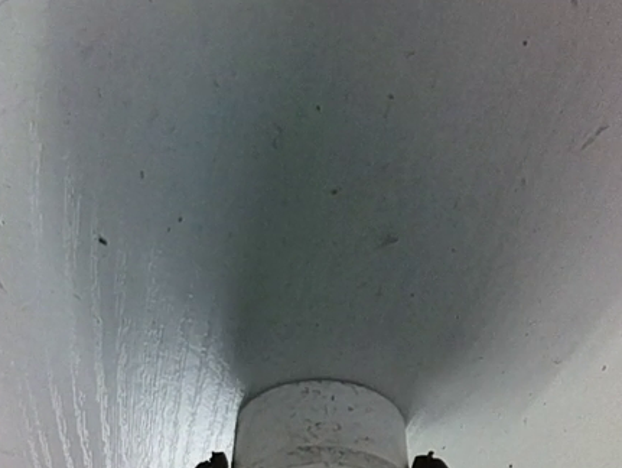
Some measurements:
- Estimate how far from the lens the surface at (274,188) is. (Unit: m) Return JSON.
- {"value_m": 0.074}
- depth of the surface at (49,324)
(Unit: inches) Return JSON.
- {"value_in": 3.5}
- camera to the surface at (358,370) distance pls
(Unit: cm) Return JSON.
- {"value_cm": 9.4}
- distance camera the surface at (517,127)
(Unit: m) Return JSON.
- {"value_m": 0.069}
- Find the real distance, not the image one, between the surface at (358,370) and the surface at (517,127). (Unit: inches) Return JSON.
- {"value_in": 2.1}
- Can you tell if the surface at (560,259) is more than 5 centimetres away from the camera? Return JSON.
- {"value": true}
